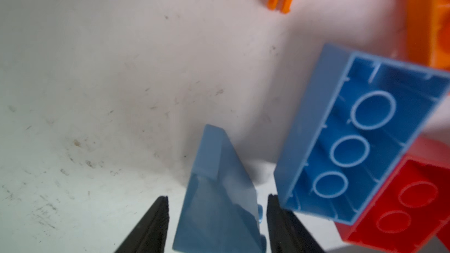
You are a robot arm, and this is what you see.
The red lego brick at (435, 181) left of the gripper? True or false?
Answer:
false
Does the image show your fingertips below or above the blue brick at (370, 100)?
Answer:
below
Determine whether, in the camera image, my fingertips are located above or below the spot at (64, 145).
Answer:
below
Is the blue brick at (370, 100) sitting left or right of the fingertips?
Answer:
right
